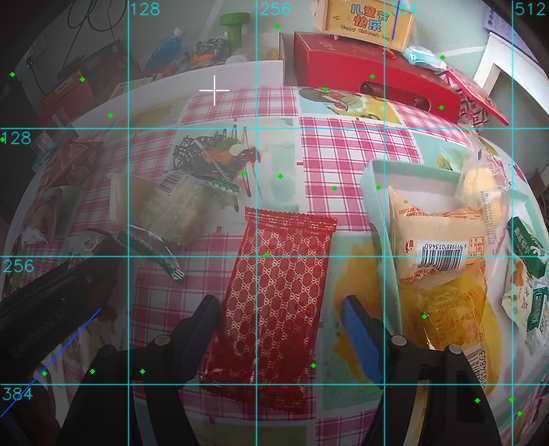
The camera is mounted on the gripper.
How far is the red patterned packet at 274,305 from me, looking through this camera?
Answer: 11.4 cm
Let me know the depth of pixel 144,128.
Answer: 18.9 cm
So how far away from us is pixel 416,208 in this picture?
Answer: 10.3 cm
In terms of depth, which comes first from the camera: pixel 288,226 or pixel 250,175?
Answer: pixel 288,226
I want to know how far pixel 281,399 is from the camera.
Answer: 9.4 cm
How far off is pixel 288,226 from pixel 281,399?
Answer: 10.5 cm
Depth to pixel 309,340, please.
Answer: 10.7 cm
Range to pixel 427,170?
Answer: 13.5 cm
